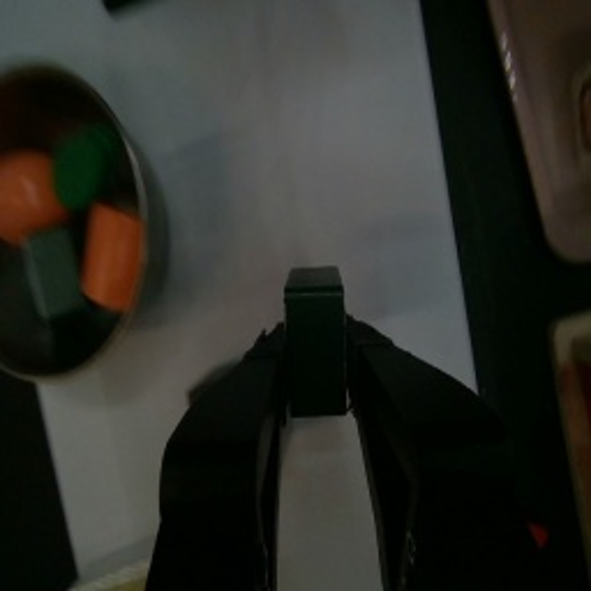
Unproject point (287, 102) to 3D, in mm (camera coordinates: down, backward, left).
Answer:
(-87, -217, 5)

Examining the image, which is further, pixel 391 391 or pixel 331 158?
pixel 331 158

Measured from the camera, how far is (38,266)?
19.9 centimetres

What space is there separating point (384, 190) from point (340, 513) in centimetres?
14.8

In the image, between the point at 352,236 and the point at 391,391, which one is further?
the point at 352,236

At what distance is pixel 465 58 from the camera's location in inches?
7.91

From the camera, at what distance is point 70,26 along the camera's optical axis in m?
0.237

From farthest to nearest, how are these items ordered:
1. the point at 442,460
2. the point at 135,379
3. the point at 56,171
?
the point at 135,379 → the point at 56,171 → the point at 442,460

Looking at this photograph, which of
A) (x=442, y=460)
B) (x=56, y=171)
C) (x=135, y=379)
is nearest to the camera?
(x=442, y=460)

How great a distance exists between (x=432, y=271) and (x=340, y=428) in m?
0.088

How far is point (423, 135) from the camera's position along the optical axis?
206 millimetres

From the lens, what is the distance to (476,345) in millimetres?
206

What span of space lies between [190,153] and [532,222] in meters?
0.202

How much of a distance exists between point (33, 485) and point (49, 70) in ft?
0.685

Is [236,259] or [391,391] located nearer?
[391,391]

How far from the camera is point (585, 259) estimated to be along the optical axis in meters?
0.193

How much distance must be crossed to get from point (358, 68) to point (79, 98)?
0.154 metres

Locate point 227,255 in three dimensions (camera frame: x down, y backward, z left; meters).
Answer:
(-0.019, -0.226, 0.042)

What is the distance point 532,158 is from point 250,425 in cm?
19.6

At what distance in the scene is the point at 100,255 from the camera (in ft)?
0.635

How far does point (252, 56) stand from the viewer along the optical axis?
0.219 meters

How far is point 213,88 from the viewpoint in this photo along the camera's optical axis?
0.733ft

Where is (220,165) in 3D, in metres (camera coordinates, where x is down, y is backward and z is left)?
(-0.061, -0.225, 0.046)
